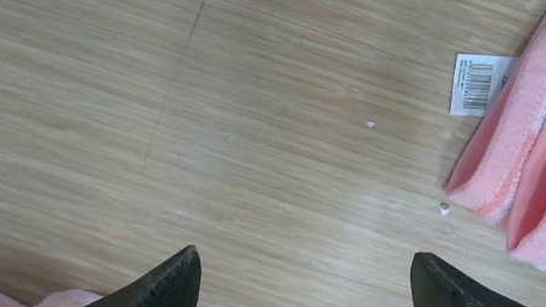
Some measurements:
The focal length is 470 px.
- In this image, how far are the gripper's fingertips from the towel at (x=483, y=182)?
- 125 millimeters
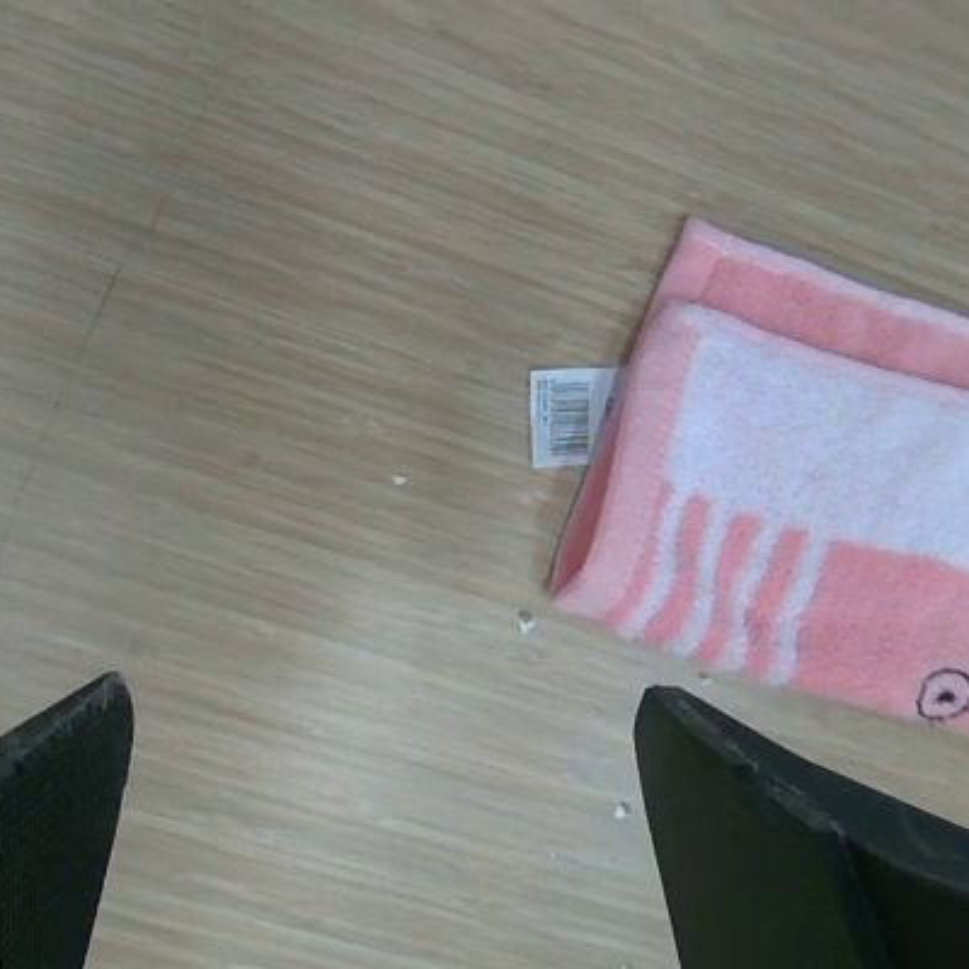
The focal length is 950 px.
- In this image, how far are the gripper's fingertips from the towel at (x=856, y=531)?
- 219 millimeters
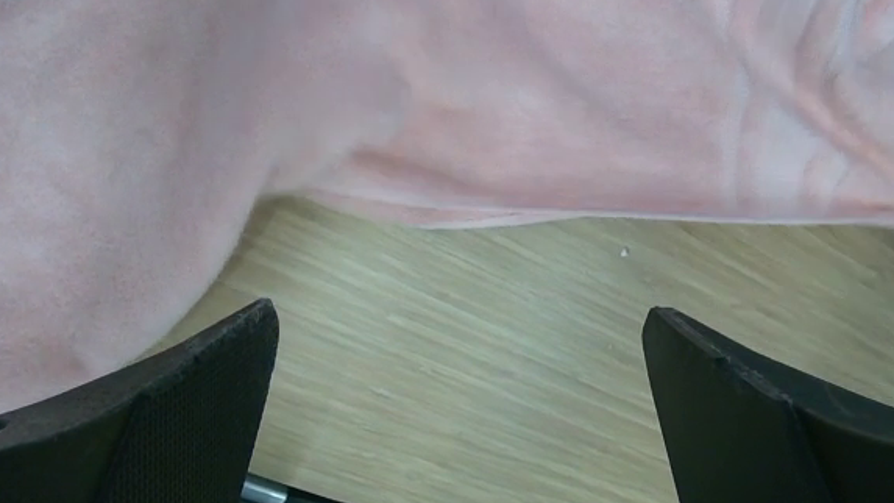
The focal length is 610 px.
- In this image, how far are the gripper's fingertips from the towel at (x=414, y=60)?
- 210 millimeters
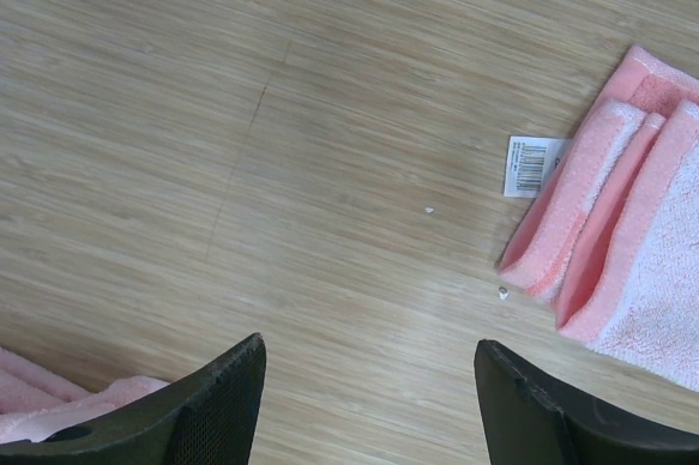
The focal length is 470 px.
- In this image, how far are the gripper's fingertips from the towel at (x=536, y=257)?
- 124 millimeters
